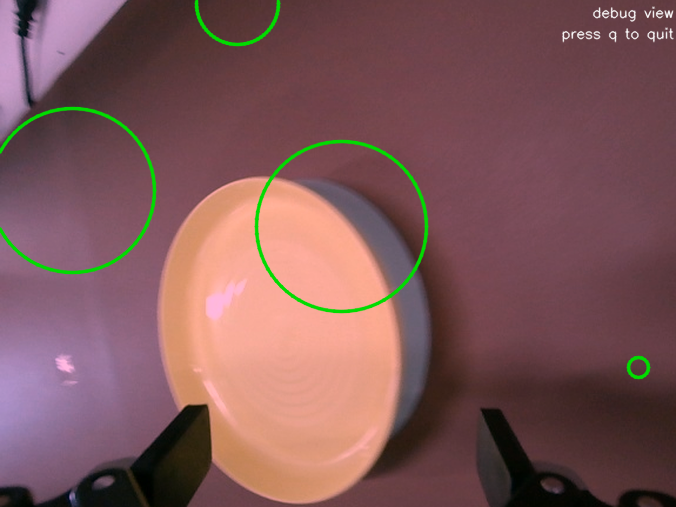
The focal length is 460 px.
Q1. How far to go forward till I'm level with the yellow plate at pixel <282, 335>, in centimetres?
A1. 11.6

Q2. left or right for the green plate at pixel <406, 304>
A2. right

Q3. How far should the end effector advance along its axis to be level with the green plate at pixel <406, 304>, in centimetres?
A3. 7.4

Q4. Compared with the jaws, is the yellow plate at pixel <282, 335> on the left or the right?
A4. left

